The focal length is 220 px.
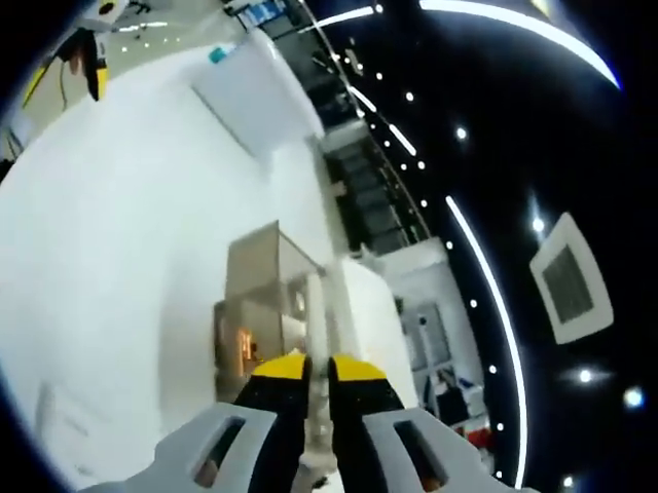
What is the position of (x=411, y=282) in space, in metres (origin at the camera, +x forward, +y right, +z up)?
(4.859, 2.116, -0.685)

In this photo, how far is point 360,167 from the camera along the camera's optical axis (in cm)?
571.9

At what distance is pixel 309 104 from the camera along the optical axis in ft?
1.733

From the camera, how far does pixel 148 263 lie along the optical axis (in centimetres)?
22.7

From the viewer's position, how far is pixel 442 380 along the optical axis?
3451 mm

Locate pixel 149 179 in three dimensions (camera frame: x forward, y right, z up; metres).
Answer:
(0.252, -0.279, 0.121)

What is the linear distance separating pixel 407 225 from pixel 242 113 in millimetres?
5082

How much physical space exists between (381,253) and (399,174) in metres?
2.185

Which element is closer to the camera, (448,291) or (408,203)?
(448,291)

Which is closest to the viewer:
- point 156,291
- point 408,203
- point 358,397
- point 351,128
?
point 358,397

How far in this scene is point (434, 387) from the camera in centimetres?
340.8

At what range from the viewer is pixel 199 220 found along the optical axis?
1.161 feet

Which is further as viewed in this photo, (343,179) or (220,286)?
(343,179)

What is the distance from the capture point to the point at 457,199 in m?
3.335

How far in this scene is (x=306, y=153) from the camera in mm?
1557

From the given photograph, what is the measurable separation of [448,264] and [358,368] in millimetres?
5429

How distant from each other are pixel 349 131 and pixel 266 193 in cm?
623.2

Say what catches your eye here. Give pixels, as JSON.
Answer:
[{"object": "slim white pen", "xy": [316, 339]}]
